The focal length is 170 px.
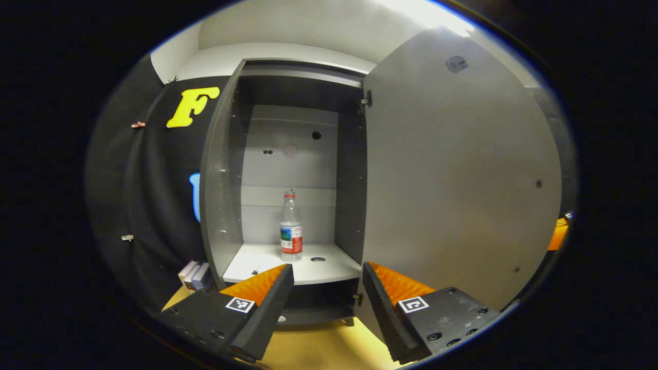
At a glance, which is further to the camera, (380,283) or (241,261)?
(241,261)

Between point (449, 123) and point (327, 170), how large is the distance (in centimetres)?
49.4

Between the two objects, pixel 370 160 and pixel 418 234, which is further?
pixel 370 160

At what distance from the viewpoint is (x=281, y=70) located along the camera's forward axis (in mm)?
314

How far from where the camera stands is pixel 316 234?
611 millimetres

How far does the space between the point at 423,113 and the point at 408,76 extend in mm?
100

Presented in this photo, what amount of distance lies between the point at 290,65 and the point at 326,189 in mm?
494

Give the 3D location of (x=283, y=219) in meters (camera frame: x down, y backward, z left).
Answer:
(0.106, -0.448, 0.125)

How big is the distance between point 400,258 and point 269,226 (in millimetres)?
467

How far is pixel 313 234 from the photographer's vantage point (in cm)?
60.8

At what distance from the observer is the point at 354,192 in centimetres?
46.4

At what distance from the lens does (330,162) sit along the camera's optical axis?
630 millimetres

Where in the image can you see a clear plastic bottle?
(291, 225)

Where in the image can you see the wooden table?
(318, 347)

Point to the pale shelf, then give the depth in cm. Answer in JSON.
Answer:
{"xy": [329, 270], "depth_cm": 38.2}

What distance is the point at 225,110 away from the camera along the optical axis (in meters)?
0.288

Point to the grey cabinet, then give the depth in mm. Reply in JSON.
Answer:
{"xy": [218, 180], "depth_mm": 318}

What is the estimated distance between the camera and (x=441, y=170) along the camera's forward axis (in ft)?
0.602

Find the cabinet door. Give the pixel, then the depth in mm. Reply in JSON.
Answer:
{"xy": [452, 180], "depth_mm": 166}

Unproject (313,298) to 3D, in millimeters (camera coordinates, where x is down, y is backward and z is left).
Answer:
(441, -443, 49)

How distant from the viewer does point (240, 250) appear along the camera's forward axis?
45.3 centimetres

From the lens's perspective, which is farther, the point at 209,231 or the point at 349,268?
the point at 349,268
